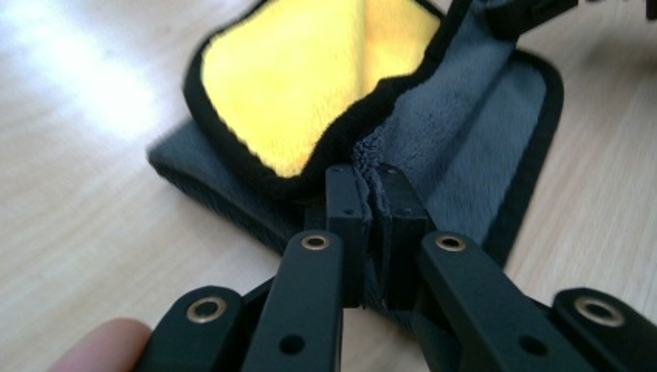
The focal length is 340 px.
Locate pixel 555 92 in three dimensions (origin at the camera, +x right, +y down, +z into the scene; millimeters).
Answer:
(130, -54, 191)

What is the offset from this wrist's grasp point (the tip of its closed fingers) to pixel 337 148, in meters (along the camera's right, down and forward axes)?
(-0.007, -0.020, -0.003)

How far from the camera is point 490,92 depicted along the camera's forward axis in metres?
0.183

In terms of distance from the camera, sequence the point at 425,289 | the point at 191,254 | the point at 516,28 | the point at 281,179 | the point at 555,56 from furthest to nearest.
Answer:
the point at 555,56, the point at 516,28, the point at 191,254, the point at 281,179, the point at 425,289

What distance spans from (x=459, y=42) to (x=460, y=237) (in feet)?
0.494

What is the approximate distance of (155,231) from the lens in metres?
0.142

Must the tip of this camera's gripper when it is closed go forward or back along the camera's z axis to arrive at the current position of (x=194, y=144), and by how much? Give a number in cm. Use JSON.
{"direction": "forward", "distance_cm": 2.1}

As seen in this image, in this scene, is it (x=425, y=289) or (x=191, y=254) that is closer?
(x=425, y=289)

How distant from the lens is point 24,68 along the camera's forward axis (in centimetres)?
20.8

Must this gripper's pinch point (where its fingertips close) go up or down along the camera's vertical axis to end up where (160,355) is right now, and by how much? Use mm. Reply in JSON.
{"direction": "down", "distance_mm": 18}

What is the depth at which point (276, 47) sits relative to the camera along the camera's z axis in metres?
0.176

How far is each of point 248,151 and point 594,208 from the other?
156mm

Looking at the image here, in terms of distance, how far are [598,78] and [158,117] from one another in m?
0.268

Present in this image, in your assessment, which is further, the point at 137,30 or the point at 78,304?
the point at 137,30

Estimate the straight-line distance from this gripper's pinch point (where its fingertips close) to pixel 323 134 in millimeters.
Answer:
28

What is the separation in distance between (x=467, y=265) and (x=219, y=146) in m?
0.095

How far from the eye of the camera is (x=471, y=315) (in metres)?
0.053

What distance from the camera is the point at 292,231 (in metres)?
0.113

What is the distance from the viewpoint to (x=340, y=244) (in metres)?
0.072

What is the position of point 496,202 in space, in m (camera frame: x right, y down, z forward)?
(0.072, 0.007, 0.144)

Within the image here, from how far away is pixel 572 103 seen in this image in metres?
0.197

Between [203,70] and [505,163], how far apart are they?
155 mm

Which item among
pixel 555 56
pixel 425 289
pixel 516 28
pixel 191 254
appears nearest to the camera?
pixel 425 289

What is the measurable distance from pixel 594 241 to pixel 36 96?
11.65 inches

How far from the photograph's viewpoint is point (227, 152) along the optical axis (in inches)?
4.84

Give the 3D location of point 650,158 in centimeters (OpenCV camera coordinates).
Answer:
(16.5, -1.4, 17.1)

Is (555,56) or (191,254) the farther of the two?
(555,56)
